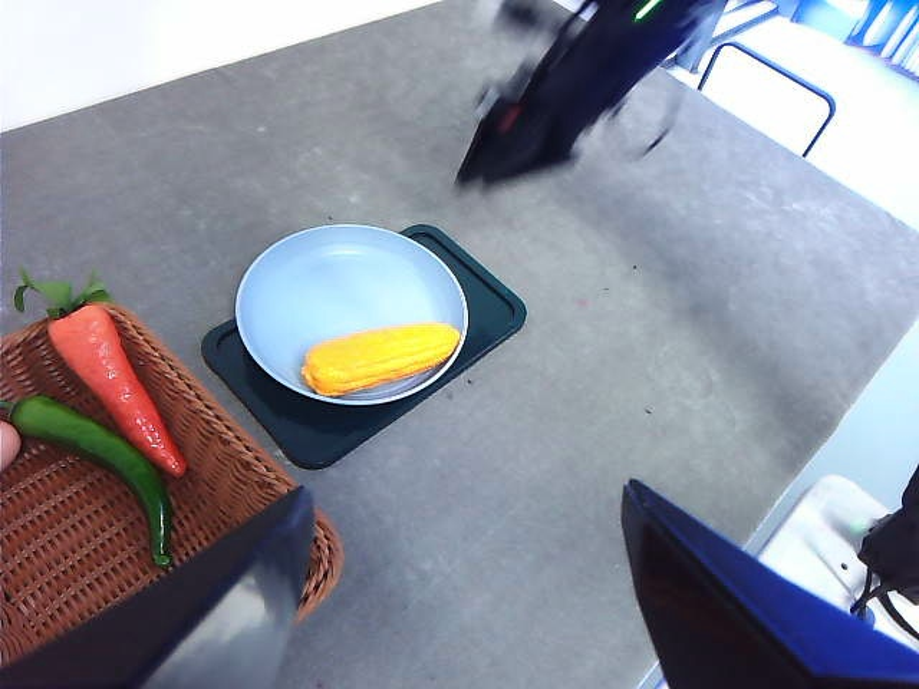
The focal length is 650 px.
* **tool tip to the green pepper located at (101, 452) along axis (mm):** 294
* **wrist frame vert delta from the tool axis to the basket located at (43, 533) (mm):** down: 204
* **the green pepper located at (101, 452) left or right of hand:** left
* **remaining fingertip advance to the basket located at (43, 533) (mm):** 266
* **distance from fingertips to the corn located at (381, 358) (mm):** 428
* **lateral move to align with the carrot located at (117, 379) (mm):** left: 253
